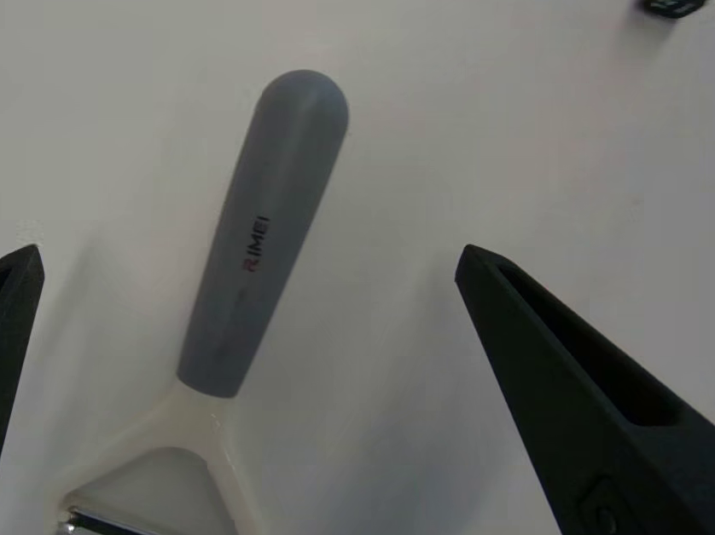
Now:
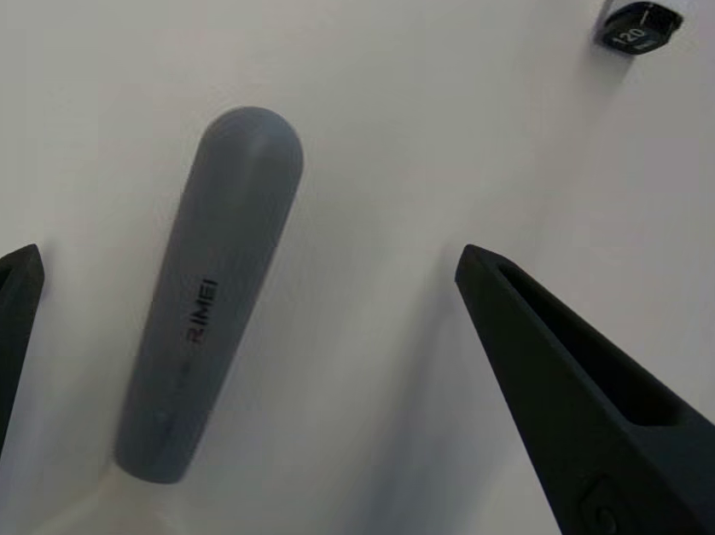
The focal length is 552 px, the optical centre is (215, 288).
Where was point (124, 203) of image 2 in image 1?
[191, 159]
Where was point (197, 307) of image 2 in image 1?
[252, 242]
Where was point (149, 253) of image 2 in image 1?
[212, 204]
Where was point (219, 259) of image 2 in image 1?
[272, 201]
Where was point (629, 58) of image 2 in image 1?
[670, 23]
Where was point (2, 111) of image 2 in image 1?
[90, 80]
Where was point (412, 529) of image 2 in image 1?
[446, 464]
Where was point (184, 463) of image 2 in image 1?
[238, 383]
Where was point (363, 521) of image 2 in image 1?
[399, 454]
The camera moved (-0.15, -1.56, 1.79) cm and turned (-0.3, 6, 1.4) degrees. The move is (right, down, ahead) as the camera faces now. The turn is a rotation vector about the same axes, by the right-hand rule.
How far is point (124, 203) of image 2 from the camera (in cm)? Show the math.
Match in image 1: (191, 159)
Lens distortion: small
Corrected for the turn = (191, 159) rotated by (0.3, -6, -1.4) degrees = (129, 156)
Disparity in y = 156 - 203 = -47 px
Pixels from centre = 156 - 288 = -132 px
Depth = (focal length * move down - pixels from centre * move ahead) / disparity = (552 * (-1.56) - (-132) * 1.79) / (-47) = (-861.12 - (-236.28)) / (-47) = -624.84 / (-47) = 13.3 cm
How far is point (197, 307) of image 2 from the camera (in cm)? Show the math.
Match in image 1: (252, 242)
Lens distortion: small
Corrected for the turn = (252, 242) rotated by (0.3, -6, -1.4) degrees = (193, 239)
Disparity in y = 239 - 307 = -68 px
Pixels from centre = 239 - 288 = -49 px
Depth = (focal length * move down - pixels from centre * move ahead) / disparity = (552 * (-1.56) - (-49) * 1.79) / (-68) = (-861.12 - (-87.71)) / (-68) = -773.41 / (-68) = 11.4 cm
